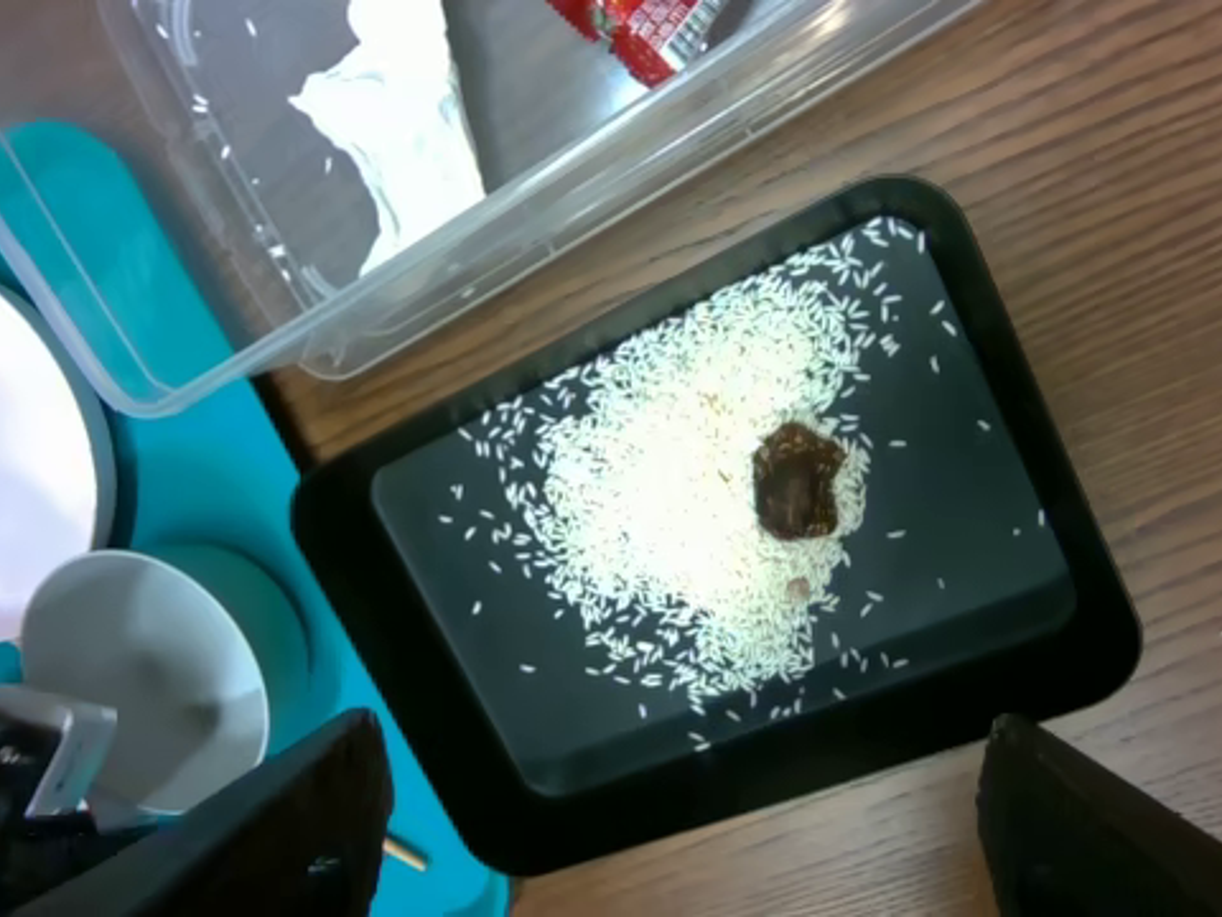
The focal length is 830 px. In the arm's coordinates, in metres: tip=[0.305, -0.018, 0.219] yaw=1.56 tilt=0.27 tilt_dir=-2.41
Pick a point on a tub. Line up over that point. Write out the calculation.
Tub: at (253, 306)
Going straight down, the gripper lands at: (795, 415)
Gap right in the picture ≈ -0.226 m
Gap up in the picture ≈ 0.037 m
Picture right, in the arm's axes = (cos(yaw), sin(yaw)) = (cos(1.56), sin(1.56)) = (0.011, 1.000)
Picture up, in the arm's axes = (-sin(yaw), cos(yaw)) = (-1.000, 0.011)
Move = gap right · picture right + gap up · picture up = -0.226 · (0.011, 1.000) + 0.037 · (-1.000, 0.011) = (-0.039, -0.226) m
Goal = tip + move = (0.305, -0.018) + (-0.039, -0.226) = (0.266, -0.244) m
Length of the move = √((-0.039)² + (-0.226)²) = 0.229 m
Lined up before the move (within 0.02 m)? 0.229 ≥ 0.02, so no
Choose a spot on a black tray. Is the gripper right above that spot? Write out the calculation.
Black tray: at (1022, 638)
Going straight down, the gripper lands at: (795, 415)
Gap right in the picture ≈ 0.089 m
Gap up in the picture ≈ -0.083 m
Picture right, in the arm's axes = (cos(yaw), sin(yaw)) = (cos(1.56), sin(1.56)) = (0.011, 1.000)
Picture up, in the arm's axes = (-sin(yaw), cos(yaw)) = (-1.000, 0.011)
Move = gap right · picture right + gap up · picture up = 0.089 · (0.011, 1.000) + (-0.083) · (-1.000, 0.011) = (0.084, 0.088) m
Goal = tip + move = (0.305, -0.018) + (0.084, 0.088) = (0.389, 0.070) m
Length of the move = √(0.084² + 0.088²) = 0.122 m
Lined up (within 0.02 m)? 0.122 ≥ 0.02, so no
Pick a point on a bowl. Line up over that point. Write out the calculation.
Bowl: at (138, 676)
Going straight down, the gripper lands at: (795, 415)
Gap right in the picture ≈ -0.299 m
Gap up in the picture ≈ -0.133 m
Picture right, in the arm's axes = (cos(yaw), sin(yaw)) = (cos(1.56), sin(1.56)) = (0.011, 1.000)
Picture up, in the arm's axes = (-sin(yaw), cos(yaw)) = (-1.000, 0.011)
Move = gap right · picture right + gap up · picture up = -0.299 · (0.011, 1.000) + (-0.133) · (-1.000, 0.011) = (0.130, -0.300) m
Goal = tip + move = (0.305, -0.018) + (0.130, -0.300) = (0.435, -0.318) m
Length of the move = √(0.130² + (-0.300)²) = 0.327 m
Lined up before the move (within 0.02 m)? 0.327 ≥ 0.02, so no
